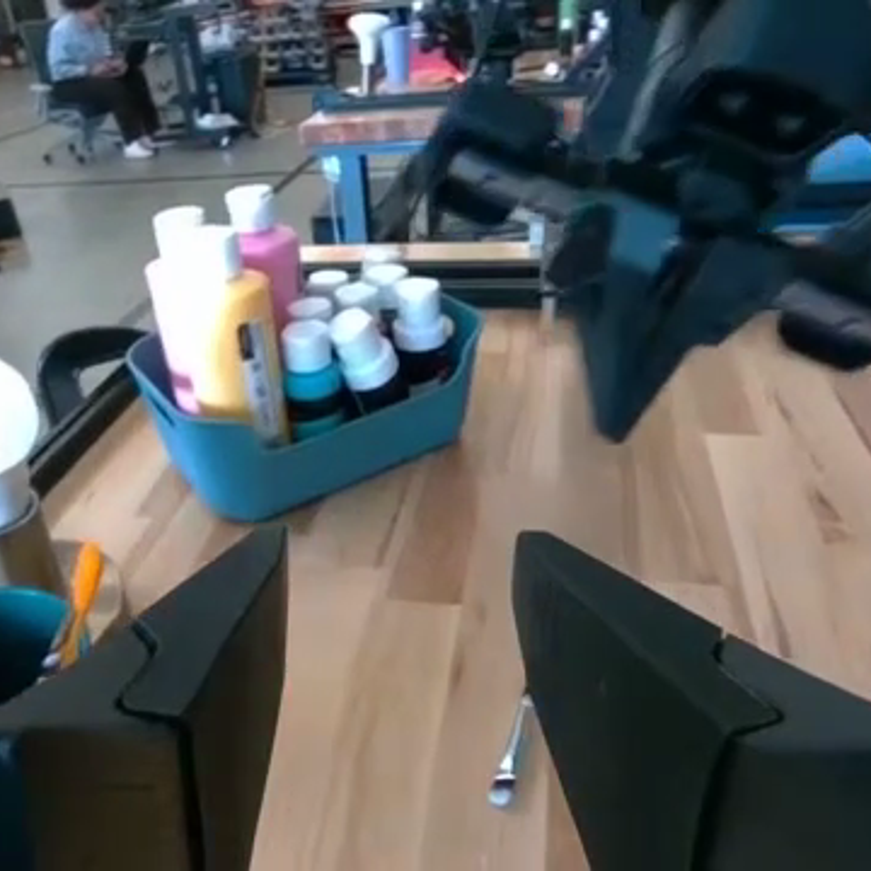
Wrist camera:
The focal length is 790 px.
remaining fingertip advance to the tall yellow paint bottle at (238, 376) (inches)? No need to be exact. About 12 in
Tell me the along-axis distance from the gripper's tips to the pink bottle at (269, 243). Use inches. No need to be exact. About 15 in
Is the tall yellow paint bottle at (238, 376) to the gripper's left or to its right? Left
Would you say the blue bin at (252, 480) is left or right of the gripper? Left
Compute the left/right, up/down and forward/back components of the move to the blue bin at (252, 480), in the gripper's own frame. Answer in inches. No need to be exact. Left by 2 in / down by 4 in / forward by 12 in
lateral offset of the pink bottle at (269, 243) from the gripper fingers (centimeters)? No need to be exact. Left by 5 cm
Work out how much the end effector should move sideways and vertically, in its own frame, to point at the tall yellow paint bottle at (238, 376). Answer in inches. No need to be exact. Left by 2 in / down by 2 in
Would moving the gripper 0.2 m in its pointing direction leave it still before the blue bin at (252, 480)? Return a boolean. True
